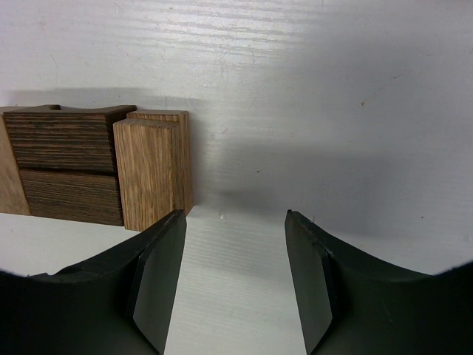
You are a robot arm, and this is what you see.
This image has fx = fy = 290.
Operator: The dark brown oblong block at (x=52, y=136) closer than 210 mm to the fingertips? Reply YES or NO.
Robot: YES.
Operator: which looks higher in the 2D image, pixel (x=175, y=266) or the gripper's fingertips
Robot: The gripper's fingertips.
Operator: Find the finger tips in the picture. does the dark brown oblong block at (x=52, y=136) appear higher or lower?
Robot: Higher.
